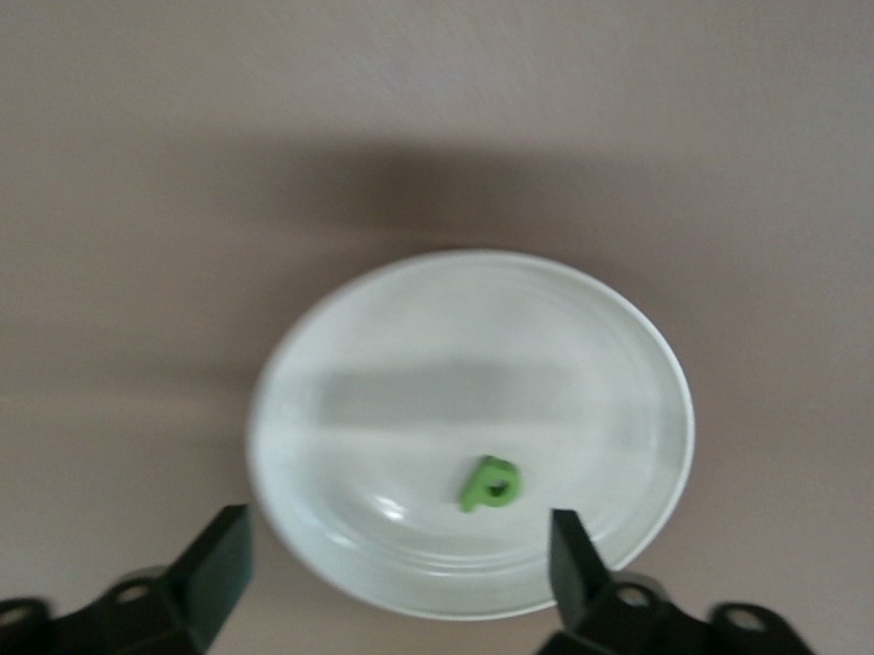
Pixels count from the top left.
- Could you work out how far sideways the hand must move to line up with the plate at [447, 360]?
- right: 1.5 cm
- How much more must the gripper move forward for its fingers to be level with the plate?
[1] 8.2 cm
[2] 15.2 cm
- 1
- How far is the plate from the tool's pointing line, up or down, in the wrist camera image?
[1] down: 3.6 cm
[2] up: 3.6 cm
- 2
